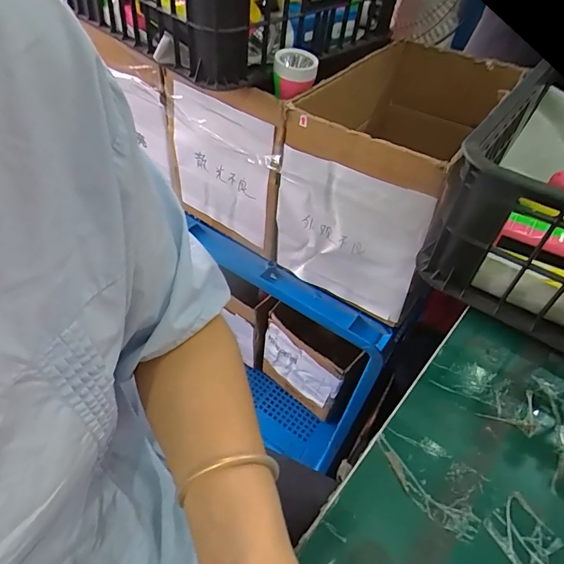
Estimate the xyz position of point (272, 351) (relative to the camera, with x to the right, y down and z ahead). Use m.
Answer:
(-0.024, 0.171, 1.007)

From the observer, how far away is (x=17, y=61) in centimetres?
15.4

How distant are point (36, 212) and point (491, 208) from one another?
30.5 cm

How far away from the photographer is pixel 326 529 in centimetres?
26.0

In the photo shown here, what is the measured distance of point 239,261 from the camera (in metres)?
0.682

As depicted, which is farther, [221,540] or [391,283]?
[391,283]

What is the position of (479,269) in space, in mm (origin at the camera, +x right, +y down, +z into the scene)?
(180, -11, 374)

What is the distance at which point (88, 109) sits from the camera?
176mm

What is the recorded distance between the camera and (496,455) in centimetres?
29.8

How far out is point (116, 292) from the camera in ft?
0.701

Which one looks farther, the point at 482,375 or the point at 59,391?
the point at 482,375

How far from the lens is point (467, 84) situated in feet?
2.084

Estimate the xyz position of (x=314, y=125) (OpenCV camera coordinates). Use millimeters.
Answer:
(37, -176, 465)

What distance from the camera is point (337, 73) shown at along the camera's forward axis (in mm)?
535

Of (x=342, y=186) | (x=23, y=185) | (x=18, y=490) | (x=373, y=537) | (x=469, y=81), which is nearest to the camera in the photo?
(x=23, y=185)

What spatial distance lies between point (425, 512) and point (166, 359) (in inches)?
7.87

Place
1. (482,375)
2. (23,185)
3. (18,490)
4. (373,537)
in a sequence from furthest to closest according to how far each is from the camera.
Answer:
(482,375) > (373,537) > (18,490) > (23,185)

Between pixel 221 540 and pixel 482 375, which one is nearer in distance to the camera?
pixel 221 540

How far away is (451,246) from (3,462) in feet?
1.168

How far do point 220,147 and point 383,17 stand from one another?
1.101 feet

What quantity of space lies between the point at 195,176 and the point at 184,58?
0.189m

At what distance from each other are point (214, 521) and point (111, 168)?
0.183m

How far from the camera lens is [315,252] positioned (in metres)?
0.593
